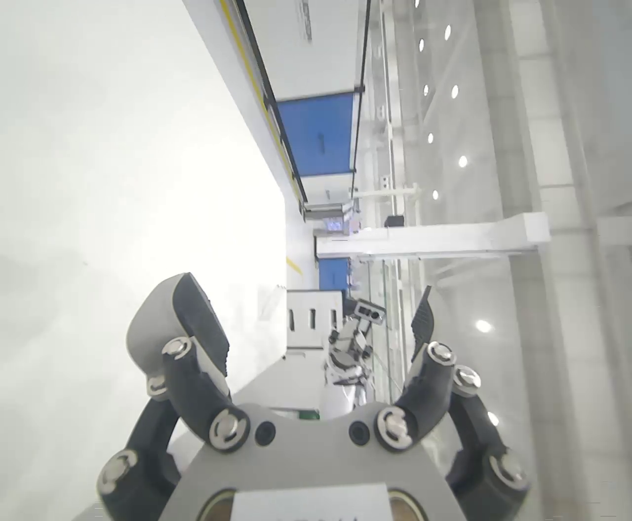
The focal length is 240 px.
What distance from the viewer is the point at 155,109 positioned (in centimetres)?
24.9

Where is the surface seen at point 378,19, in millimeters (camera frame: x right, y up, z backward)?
(1428, 5592, -4725)

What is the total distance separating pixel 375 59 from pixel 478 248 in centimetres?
513.5

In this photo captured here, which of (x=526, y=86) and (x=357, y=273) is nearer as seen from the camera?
(x=526, y=86)

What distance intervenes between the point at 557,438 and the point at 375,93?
24.412ft

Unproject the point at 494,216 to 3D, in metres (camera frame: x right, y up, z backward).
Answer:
(2.952, 0.962, -3.584)

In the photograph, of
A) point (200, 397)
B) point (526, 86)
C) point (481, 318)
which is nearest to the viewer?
point (200, 397)

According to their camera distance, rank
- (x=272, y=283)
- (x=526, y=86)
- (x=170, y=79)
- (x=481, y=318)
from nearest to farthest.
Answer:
(x=170, y=79)
(x=272, y=283)
(x=526, y=86)
(x=481, y=318)

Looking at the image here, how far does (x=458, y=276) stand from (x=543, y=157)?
232.5cm

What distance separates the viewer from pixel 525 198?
3411 millimetres

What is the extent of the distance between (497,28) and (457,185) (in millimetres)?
2345

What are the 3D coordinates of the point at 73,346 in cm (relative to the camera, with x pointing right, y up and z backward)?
(-18.6, -5.5, -16.8)

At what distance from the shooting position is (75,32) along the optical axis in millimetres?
165

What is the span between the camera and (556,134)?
9.224 feet

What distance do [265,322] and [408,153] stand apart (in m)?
6.518

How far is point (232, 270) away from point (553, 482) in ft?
15.535

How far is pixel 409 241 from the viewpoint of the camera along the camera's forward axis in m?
4.489

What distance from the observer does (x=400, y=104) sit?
557.4 cm

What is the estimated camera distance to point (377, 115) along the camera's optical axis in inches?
224.01

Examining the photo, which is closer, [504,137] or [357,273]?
[504,137]

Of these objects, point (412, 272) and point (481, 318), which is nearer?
point (481, 318)

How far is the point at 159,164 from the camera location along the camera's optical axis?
0.256 metres

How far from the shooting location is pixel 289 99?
206.9cm
